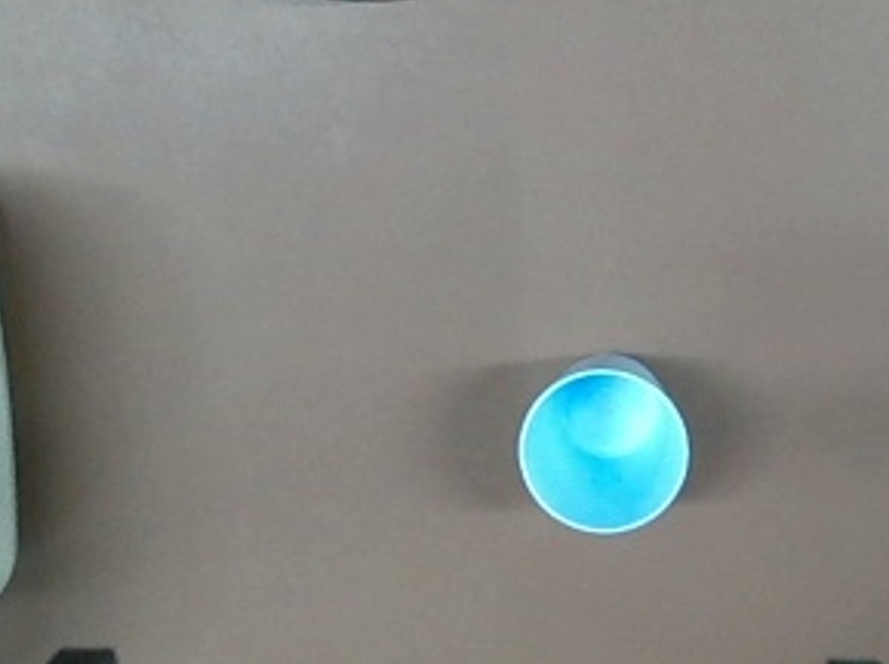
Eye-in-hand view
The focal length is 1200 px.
width across the light-blue cup at pixel 604,444: 8.4 cm
the light-blue cup at pixel 604,444 z distance from camera: 61.5 cm
